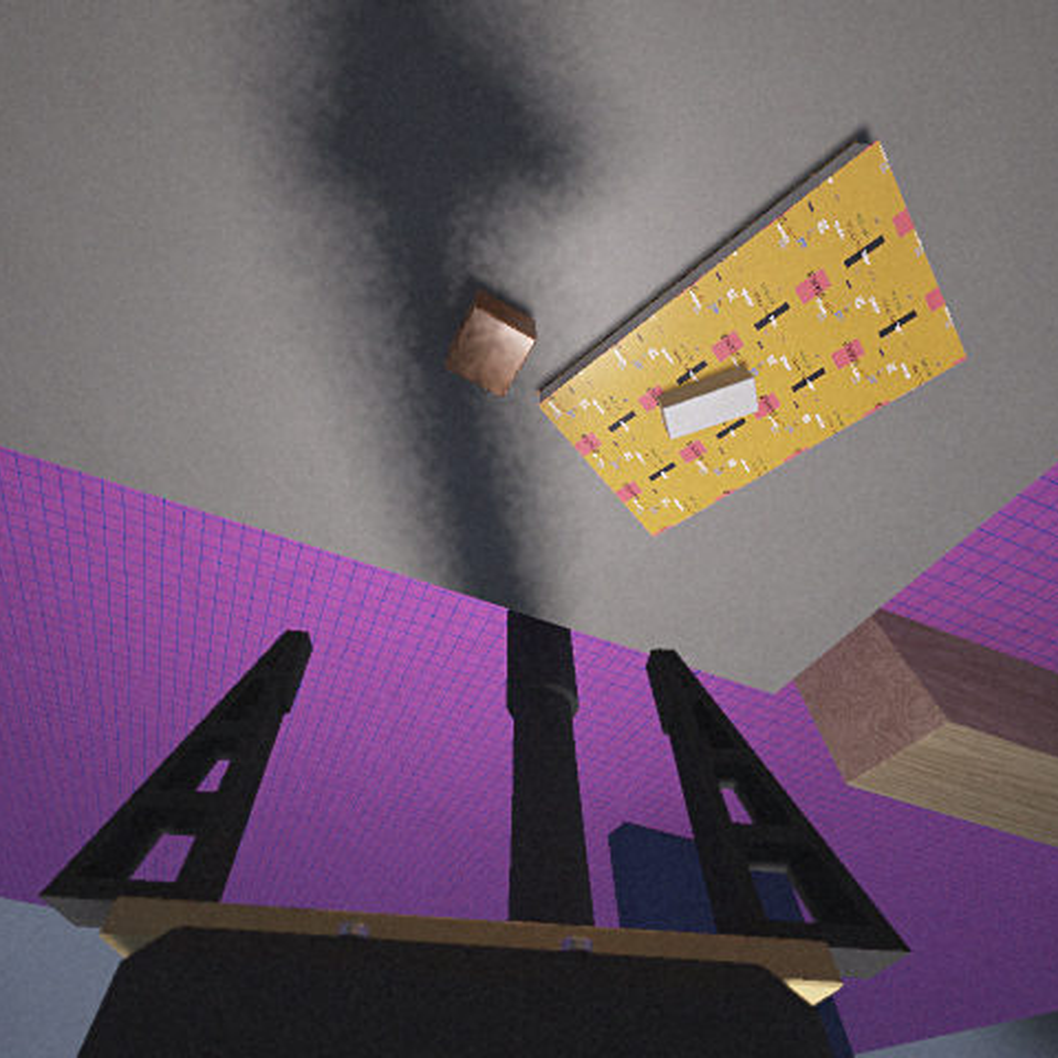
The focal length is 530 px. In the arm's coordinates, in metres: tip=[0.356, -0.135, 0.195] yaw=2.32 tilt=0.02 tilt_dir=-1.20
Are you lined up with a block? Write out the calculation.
Block: at (490, 344)
Spot straight below the gripper: (500, 342)
Gap right in the image ≈ -0.006 m
Gap up in the image ≈ -0.002 m
Image right, in the arm's axes = (cos(yaw), sin(yaw)) = (cos(2.32), sin(2.32)) = (-0.681, 0.732)
Image up, in the arm's axes = (-sin(yaw), cos(yaw)) = (-0.732, -0.681)
Move = gap right · image right + gap up · image up = -0.006 · (-0.681, 0.732) + (-0.002) · (-0.732, -0.681) = (0.006, -0.003) m
Target = tip + move = (0.356, -0.135) + (0.006, -0.003) = (0.362, -0.138) m
Distance to move = √(0.006² + (-0.003)²) = 0.007 m
Lined up (within 0.02 m)? 0.007 < 0.02, so yes
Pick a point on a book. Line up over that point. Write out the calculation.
Book: at (779, 316)
Spot straight below the gripper: (500, 342)
Gap right in the image ≈ 0.190 m
Gap up in the image ≈ 0.018 m
Image right, in the arm's axes = (cos(yaw), sin(yaw)) = (cos(2.32), sin(2.32)) = (-0.681, 0.732)
Image up, in the arm's axes = (-sin(yaw), cos(yaw)) = (-0.732, -0.681)
Move = gap right · image right + gap up · image up = 0.190 · (-0.681, 0.732) + 0.018 · (-0.732, -0.681) = (-0.143, 0.127) m
Target = tip + move = (0.356, -0.135) + (-0.143, 0.127) = (0.213, -0.008) m
Distance to move = √((-0.143)² + 0.127²) = 0.191 m
Lined up already (within 0.02 m)? 0.191 ≥ 0.02, so no
